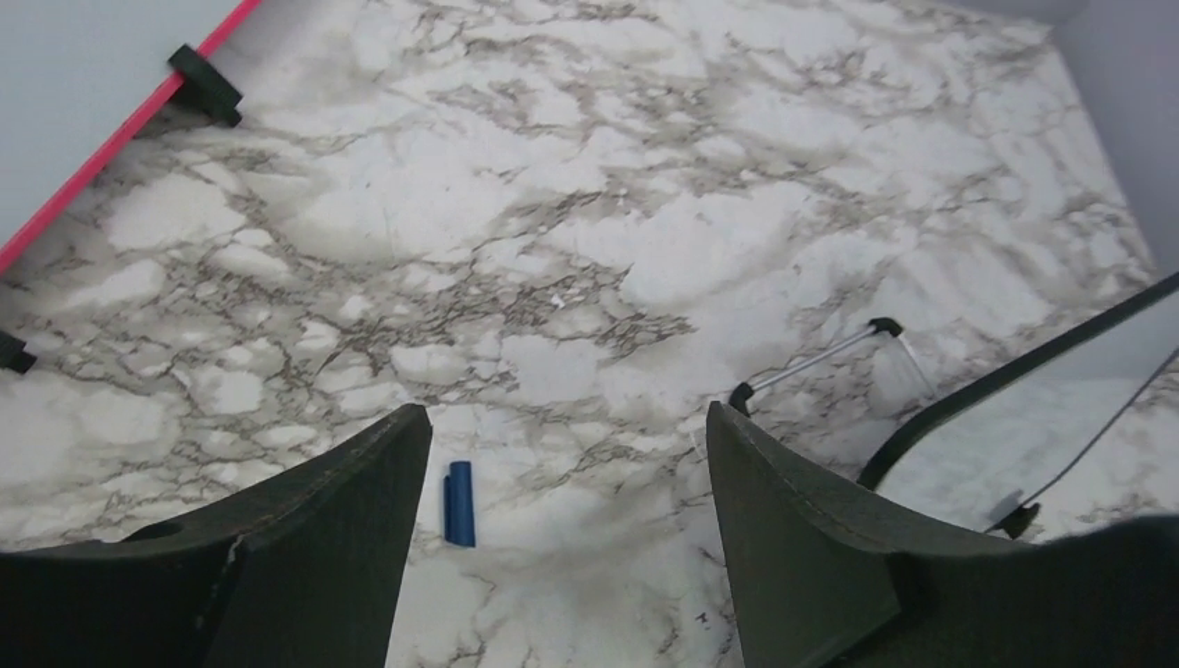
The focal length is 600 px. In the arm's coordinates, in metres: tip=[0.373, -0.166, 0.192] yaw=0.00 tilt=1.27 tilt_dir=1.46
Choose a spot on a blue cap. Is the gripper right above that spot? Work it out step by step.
Blue cap: pixel (458, 503)
Where the gripper would land: (458, 497)
Offset right in the picture ≈ 0.000 m
Offset up in the picture ≈ -0.002 m
Picture right, in the arm's axes = (cos(yaw), sin(yaw)) = (cos(0.00), sin(0.00)) = (1.000, 0.000)
Picture up, in the arm's axes = (-sin(yaw), cos(yaw)) = (0.000, 1.000)
Move = offset right × picture right + offset up × picture up = 0.000 × (1.000, 0.000) + (-0.002) × (0.000, 1.000) = (0.000, -0.002) m
Goal = tip + move = (0.373, -0.166) + (0.000, -0.002) = (0.373, -0.168) m
Length of the move = √(0.000² + (-0.002)²) = 0.002 m
Lined up (within 0.02 m)? 0.002 < 0.02, so yes
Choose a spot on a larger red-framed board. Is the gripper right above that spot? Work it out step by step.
Larger red-framed board: pixel (84, 84)
Where the gripper would land: (458, 497)
Offset right in the picture ≈ -0.180 m
Offset up in the picture ≈ 0.159 m
Picture right, in the arm's axes = (cos(yaw), sin(yaw)) = (cos(0.00), sin(0.00)) = (1.000, 0.000)
Picture up, in the arm's axes = (-sin(yaw), cos(yaw)) = (0.000, 1.000)
Move = offset right × picture right + offset up × picture up = -0.180 × (1.000, 0.000) + 0.159 × (0.000, 1.000) = (-0.180, 0.159) m
Goal = tip + move = (0.373, -0.166) + (-0.180, 0.159) = (0.193, -0.007) m
Length of the move = √((-0.180)² + 0.159²) = 0.240 m
Lined up (within 0.02 m)? 0.240 ≥ 0.02, so no
